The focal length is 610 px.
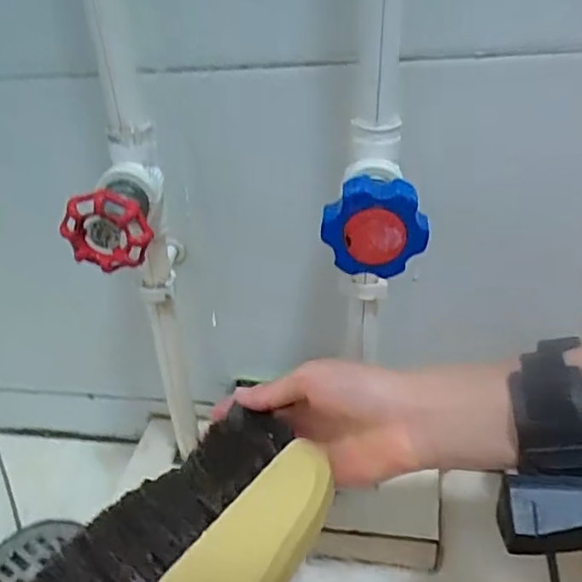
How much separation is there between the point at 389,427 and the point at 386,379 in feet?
0.094

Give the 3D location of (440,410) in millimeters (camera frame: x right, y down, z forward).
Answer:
(81, 65, 332)

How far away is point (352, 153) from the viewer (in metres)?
0.351

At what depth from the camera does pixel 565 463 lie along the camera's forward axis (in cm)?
30.6

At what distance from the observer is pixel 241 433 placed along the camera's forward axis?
38.4 centimetres

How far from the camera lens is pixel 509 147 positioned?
0.423m

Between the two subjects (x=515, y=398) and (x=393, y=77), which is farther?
(x=393, y=77)

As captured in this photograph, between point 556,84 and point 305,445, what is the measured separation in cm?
26.3

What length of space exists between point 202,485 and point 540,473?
0.604 feet

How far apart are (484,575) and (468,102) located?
0.346m

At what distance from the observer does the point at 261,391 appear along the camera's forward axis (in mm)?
382

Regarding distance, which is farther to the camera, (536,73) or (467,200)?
(467,200)

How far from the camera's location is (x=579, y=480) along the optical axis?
29.9cm

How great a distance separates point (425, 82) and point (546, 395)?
0.197 meters

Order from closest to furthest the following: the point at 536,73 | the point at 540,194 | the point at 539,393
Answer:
the point at 539,393 < the point at 536,73 < the point at 540,194

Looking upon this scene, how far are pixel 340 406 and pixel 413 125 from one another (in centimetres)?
19.6

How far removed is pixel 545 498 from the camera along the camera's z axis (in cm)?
29.4

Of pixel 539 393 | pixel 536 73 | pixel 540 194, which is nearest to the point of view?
pixel 539 393

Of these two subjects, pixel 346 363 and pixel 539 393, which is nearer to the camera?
pixel 539 393

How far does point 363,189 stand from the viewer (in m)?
0.293

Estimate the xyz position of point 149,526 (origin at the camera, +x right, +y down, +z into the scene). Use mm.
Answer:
(-78, 130, 340)

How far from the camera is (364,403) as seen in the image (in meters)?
0.347

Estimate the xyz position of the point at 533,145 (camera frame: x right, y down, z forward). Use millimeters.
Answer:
(166, -99, 419)
